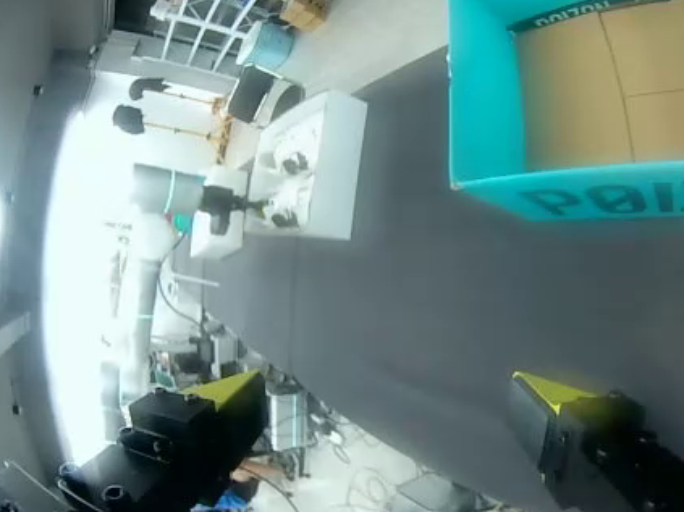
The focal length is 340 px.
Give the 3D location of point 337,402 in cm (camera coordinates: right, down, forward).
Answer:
(-1.7, 30.6, 66.9)

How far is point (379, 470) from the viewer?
1.641 metres

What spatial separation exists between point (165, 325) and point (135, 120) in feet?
8.715

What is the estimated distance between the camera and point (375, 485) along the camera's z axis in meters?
1.651

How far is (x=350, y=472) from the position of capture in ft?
6.101

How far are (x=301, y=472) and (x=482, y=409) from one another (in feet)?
8.244

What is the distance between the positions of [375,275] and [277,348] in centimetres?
46.7

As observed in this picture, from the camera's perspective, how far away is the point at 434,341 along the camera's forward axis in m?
0.475

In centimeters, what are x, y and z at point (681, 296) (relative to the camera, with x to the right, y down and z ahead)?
(32.4, 4.2, 20.5)

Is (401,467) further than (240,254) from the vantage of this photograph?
Yes

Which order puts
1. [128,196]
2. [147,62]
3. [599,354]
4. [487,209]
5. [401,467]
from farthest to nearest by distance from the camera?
[147,62] → [401,467] → [128,196] → [487,209] → [599,354]

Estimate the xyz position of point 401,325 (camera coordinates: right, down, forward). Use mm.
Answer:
(94, 112, 534)

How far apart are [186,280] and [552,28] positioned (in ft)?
8.626

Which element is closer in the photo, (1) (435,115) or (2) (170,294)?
(1) (435,115)

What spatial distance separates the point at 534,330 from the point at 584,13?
425 mm

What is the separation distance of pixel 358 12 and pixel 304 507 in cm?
415.8

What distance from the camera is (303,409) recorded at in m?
2.134

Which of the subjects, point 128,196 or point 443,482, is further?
point 443,482

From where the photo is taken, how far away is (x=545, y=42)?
1.091 ft

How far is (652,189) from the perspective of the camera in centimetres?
17.2

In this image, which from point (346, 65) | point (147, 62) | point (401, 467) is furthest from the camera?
point (147, 62)

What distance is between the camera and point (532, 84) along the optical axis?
0.354m

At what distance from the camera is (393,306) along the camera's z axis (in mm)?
552
